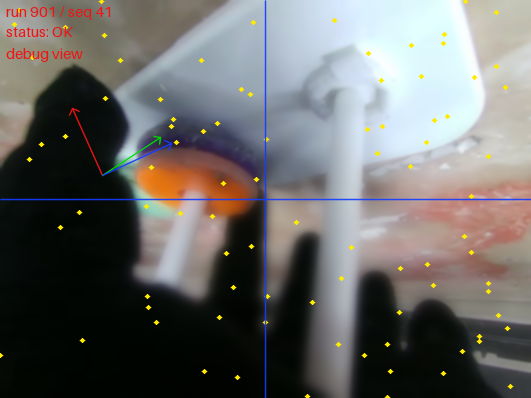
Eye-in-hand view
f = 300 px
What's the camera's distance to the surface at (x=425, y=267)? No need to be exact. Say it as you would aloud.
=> three hundred nineteen millimetres
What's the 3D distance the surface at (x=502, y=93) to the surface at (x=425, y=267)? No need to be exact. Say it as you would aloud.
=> two hundred sixty-three millimetres
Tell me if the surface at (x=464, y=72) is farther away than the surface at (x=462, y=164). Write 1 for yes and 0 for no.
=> 0
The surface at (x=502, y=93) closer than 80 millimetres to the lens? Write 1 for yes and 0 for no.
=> 0
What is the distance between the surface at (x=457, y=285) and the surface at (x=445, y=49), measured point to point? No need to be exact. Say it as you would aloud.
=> three hundred eighty-six millimetres
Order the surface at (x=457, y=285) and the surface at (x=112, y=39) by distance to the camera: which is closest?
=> the surface at (x=112, y=39)
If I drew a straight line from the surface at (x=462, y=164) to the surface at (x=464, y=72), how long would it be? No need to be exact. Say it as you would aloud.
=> sixty-six millimetres
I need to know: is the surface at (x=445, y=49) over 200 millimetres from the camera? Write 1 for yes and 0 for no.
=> 0
